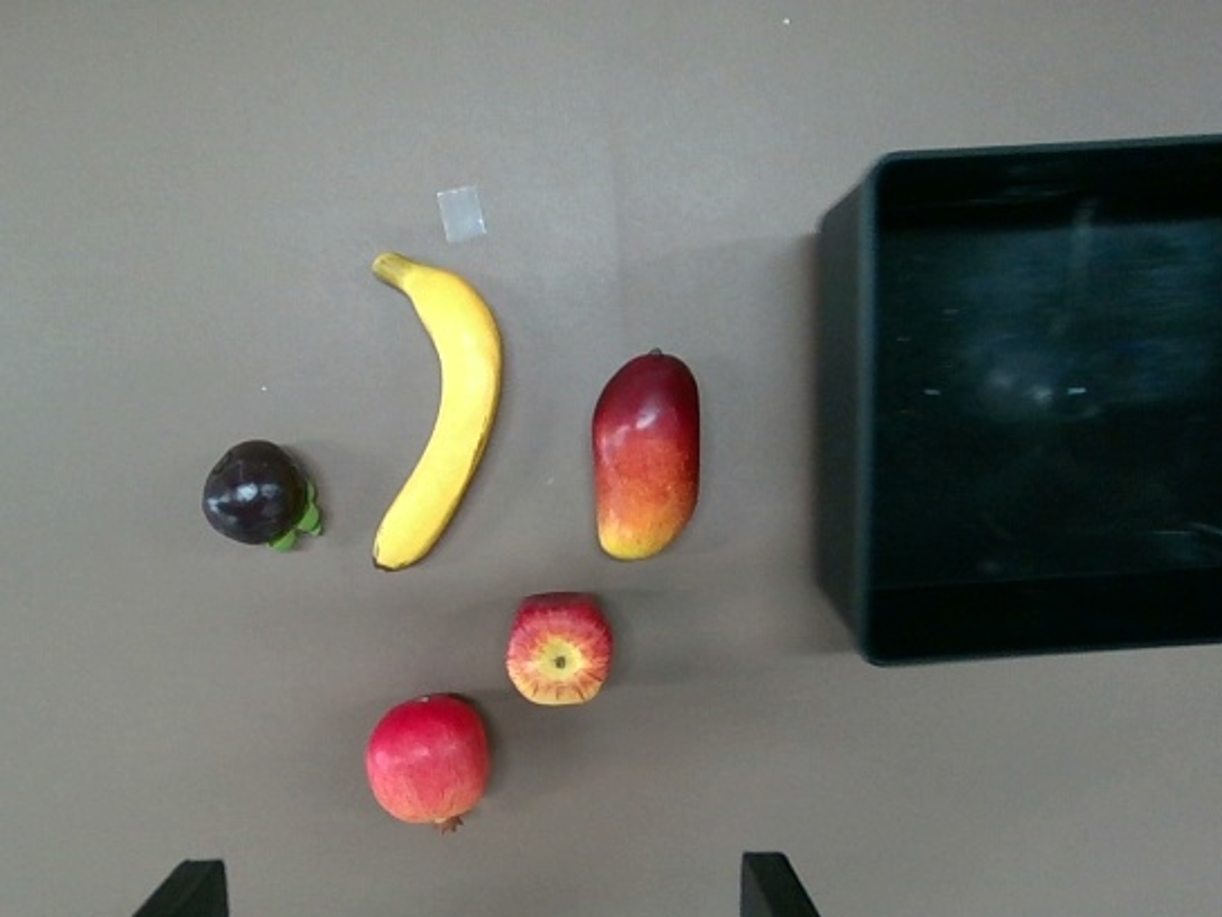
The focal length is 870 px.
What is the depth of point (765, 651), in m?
0.570
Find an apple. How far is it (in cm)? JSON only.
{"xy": [561, 649], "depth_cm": 51.1}
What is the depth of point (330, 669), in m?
0.583
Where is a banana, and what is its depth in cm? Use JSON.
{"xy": [451, 404], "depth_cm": 51.1}
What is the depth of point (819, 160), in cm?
50.9
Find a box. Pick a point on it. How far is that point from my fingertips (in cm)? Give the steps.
Where the fingertips would meet: at (490, 876), depth ≈ 16.4 cm
Box: at (841, 427), depth ≈ 47.5 cm
Ahead = object depth - fingertip depth = 47.5 - 16.4 = 31.1 cm
Right of the fingertips ≈ 17.3 cm
Down from the fingertips ≈ -12.8 cm
Total distance = √(ahead² + right² + down²) = √(31.1² + 17.3² + (-12.8)²) = 37.8 cm
